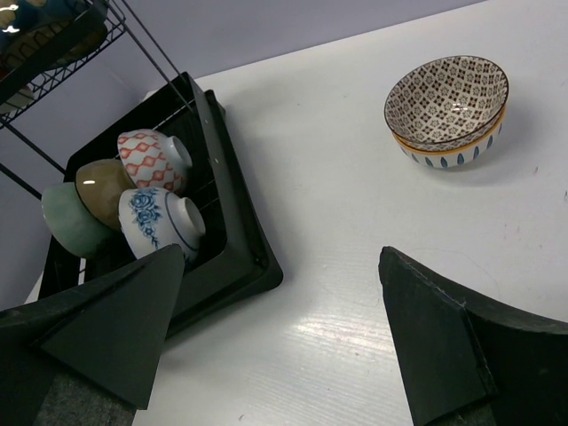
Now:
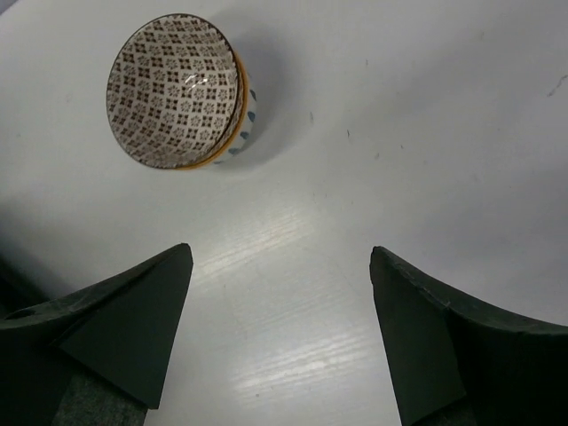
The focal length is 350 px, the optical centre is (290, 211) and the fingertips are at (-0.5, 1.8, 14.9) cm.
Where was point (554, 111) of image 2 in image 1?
out of view
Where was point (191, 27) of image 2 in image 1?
[481, 68]
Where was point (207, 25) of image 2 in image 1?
[496, 68]
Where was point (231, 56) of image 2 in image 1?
[502, 95]
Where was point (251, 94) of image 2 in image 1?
[499, 127]
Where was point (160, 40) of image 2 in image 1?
[450, 71]
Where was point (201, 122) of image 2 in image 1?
[441, 136]
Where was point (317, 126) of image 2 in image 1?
[538, 178]
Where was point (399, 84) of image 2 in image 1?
out of view
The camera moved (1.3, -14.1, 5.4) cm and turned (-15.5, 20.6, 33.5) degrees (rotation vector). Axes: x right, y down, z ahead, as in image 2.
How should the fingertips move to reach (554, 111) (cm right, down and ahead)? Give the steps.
In image 1: out of view, so can't triangulate
Depth ~ 24.6 cm
Right of the camera ~ 18.8 cm
Down from the camera ~ -7.1 cm
From the fingertips = (right, down, depth) - fingertips = (18.8, -7.1, 24.6) - (-0.5, 1.8, 14.9) = (19.3, -8.9, 9.7) cm
Between the fingers? no
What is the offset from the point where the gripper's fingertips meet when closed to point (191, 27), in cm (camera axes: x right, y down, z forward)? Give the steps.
In image 1: (481, 68)
Lens distortion: small
With the camera's turn undone = (481, 68) rotated by (15.5, -20.6, -33.5) degrees = (220, -97)
Shift in y = -97 - 27 = -124 px
Pixels from centre = -97 - 211 = -308 px
Depth = (focal length * move down - pixels from centre * move ahead) / shift = (350 * (-14.1) - (-308) * 5.4) / (-124) = (-4935 - (-1663.2)) / (-124) = -3271.8 / (-124) = 26.4 cm
Right of the camera ~ -7.6 cm
Down from the camera ~ -14.0 cm
From the fingertips = (right, down, depth) - fingertips = (-7.6, -14.0, 26.4) - (-0.5, 1.8, 14.9) = (-7.1, -15.8, 11.5) cm
Between the fingers? no
